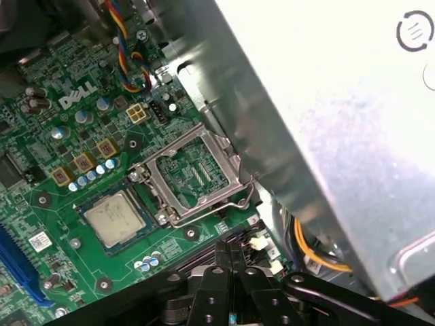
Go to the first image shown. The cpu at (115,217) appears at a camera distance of 186 mm.
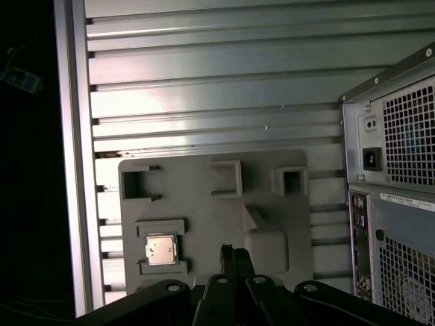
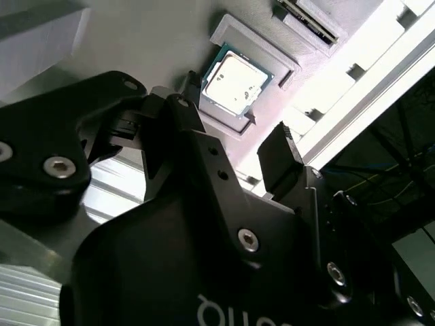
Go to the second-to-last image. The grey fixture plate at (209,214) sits 341 mm from the camera.
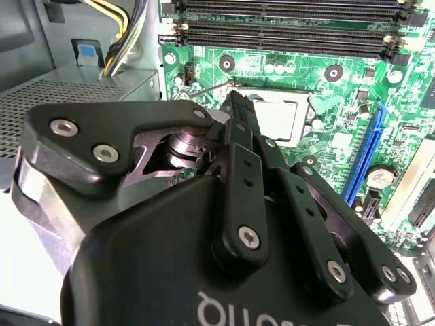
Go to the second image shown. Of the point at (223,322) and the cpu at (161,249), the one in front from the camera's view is the point at (223,322).
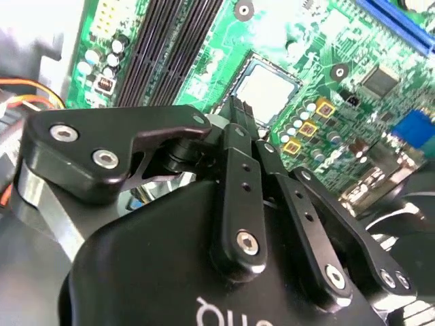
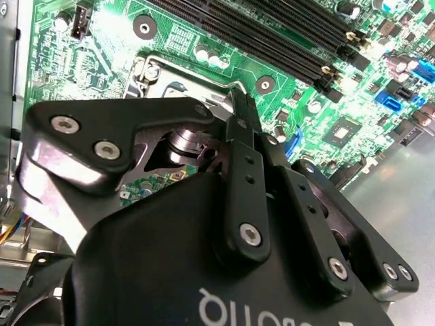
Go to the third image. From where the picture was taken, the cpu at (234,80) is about 169 mm away.
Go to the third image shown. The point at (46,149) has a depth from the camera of 65 mm.
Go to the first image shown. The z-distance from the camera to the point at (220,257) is 132 mm.
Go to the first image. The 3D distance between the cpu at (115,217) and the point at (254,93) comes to 161 mm.
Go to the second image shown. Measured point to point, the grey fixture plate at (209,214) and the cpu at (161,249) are 66 mm apart.
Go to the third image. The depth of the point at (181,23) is 161 mm.
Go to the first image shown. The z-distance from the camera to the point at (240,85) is 61 mm.
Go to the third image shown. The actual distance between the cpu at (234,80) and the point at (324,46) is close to 54 mm.
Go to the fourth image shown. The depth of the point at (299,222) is 86 mm.
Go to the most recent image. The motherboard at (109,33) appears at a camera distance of 137 mm.
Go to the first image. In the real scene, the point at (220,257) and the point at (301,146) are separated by 99 mm, point to point.
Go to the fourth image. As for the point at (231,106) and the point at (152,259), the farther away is the point at (231,106).
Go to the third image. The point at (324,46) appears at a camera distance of 145 mm.
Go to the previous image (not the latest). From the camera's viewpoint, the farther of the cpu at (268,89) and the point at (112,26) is the cpu at (268,89).
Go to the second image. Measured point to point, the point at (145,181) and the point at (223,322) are 277 mm apart.
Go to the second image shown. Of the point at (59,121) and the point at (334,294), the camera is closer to the point at (334,294).
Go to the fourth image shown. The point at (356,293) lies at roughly 80 mm from the camera.
